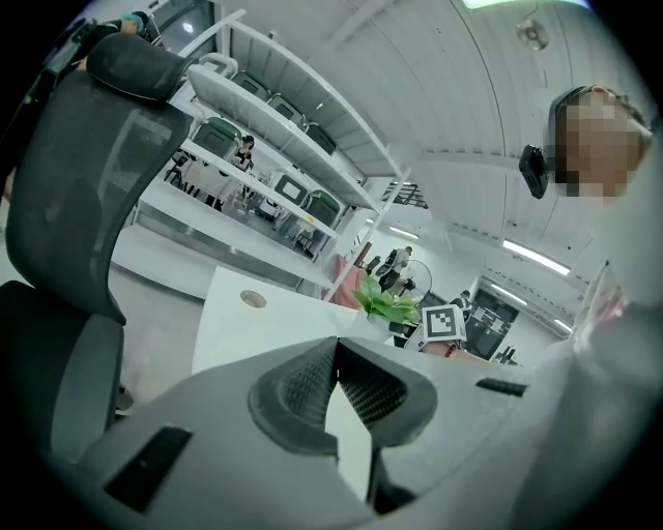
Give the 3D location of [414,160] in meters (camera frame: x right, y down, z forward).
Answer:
(1.206, -1.506, 1.953)

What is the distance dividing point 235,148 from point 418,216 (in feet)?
14.934

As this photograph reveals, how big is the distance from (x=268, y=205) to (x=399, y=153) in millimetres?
4592

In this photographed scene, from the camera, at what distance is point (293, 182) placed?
1047mm

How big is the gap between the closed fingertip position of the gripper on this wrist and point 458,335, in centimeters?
24.2

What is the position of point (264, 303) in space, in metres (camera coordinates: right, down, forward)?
(-0.150, 0.092, 0.312)

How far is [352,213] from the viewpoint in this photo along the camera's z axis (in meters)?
1.760

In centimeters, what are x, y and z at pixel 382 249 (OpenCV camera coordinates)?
(172.8, -39.8, 543.0)

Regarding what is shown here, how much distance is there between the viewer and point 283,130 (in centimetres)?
83.6

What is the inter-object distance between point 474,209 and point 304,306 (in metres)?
3.336

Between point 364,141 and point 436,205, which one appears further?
point 436,205

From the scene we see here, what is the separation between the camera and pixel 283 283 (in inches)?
73.98

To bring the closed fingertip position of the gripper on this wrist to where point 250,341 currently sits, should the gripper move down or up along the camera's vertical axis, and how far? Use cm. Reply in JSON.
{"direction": "down", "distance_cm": 6.9}

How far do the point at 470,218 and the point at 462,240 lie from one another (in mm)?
1029

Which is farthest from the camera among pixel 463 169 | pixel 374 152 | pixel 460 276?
pixel 460 276

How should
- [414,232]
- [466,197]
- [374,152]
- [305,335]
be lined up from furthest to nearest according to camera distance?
[414,232]
[466,197]
[374,152]
[305,335]

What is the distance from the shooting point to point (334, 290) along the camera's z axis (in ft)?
4.861

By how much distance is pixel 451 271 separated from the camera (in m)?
3.734

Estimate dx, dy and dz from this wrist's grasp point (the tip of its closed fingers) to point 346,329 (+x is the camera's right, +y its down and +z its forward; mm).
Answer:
(27, 145, 316)

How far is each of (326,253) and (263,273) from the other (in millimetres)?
784

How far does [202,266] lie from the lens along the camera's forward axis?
118.3cm

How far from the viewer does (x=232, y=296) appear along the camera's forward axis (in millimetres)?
265

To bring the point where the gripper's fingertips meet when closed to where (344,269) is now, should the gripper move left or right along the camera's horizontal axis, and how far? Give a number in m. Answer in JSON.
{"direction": "right", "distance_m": 0.086}

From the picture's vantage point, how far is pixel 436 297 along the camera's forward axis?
3766 millimetres

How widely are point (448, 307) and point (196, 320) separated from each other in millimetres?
1414

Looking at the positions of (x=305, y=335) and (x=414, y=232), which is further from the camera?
(x=414, y=232)

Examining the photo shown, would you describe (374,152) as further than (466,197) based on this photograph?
No
